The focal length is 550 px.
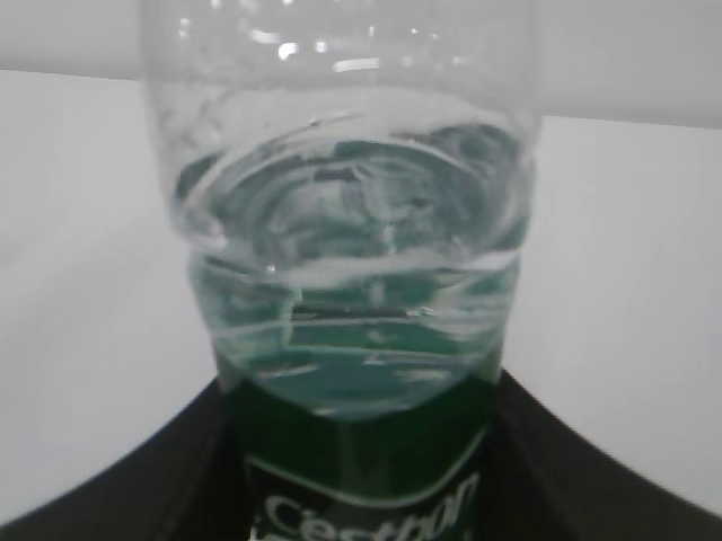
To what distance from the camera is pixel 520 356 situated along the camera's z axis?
0.260 m

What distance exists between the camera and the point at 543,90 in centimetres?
43.9

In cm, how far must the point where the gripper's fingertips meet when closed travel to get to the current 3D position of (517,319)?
17.6

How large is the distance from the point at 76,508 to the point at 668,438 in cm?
22.3

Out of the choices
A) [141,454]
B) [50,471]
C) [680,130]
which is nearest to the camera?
[141,454]

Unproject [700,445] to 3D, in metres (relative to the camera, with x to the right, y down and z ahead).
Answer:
(0.130, 0.076, 0.216)

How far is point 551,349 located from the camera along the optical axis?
261mm

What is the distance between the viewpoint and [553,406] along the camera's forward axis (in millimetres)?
237

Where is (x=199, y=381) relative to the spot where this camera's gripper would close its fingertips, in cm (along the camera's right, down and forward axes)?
(-7.8, 3.8, 14.5)

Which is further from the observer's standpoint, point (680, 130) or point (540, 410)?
point (680, 130)

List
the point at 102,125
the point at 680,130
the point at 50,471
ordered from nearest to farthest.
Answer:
the point at 50,471 < the point at 680,130 < the point at 102,125

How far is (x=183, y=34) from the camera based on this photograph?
433 mm

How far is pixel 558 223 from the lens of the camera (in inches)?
13.30

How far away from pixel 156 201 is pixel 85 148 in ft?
0.414

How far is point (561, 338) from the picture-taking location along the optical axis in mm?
266

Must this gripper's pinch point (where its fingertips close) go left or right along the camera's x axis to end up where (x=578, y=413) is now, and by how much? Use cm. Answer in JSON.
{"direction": "right", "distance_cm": 9.1}

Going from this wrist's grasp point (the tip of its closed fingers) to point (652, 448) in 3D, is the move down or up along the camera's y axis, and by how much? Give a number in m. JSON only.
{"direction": "down", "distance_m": 0.052}

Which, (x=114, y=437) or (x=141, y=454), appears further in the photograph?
(x=114, y=437)

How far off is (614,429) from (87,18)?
23.57 inches

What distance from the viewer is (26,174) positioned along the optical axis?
1.470ft

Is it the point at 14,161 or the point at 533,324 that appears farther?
the point at 14,161

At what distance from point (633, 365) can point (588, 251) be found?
0.271 ft

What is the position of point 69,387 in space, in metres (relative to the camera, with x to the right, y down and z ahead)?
(-0.143, 0.066, 0.271)

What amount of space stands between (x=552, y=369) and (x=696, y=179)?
0.195m

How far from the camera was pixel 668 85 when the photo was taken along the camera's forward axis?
40.9cm

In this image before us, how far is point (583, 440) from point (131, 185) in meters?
0.406

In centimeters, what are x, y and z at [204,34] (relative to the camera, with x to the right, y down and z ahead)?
(-12.1, -16.4, 42.3)
